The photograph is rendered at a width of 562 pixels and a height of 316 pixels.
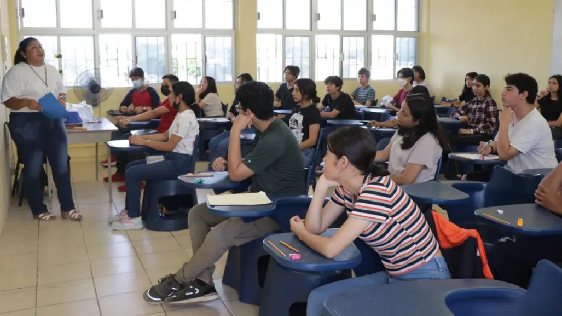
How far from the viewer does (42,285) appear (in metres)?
3.15

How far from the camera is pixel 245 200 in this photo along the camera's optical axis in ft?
8.54

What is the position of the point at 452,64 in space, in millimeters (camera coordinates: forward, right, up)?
(9094, 2785, 1513)

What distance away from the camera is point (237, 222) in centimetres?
271

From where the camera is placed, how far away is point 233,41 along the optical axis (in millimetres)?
8555

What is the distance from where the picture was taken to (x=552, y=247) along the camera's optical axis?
2.43 meters

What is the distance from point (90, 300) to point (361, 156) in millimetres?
1768

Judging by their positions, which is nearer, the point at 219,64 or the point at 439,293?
the point at 439,293

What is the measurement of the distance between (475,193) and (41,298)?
2.36m

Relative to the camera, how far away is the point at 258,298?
2.85 meters

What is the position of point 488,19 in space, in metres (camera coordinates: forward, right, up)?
(8.27, 3.07, 2.04)

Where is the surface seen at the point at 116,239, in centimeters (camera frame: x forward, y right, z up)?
(400, -118, -58)

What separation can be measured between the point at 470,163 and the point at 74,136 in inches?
143

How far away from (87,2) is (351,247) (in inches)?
271

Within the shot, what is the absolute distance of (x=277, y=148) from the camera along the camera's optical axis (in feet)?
9.28

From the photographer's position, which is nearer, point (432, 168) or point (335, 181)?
point (335, 181)

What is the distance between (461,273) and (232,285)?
4.91 feet

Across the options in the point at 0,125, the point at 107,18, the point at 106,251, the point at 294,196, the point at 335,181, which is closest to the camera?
the point at 335,181

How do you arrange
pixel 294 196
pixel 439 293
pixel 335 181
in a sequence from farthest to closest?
pixel 294 196 → pixel 335 181 → pixel 439 293

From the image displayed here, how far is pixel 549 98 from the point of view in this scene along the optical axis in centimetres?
607

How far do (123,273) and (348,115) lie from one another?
3.74 metres

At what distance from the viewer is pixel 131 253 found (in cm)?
368

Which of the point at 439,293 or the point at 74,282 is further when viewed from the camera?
the point at 74,282
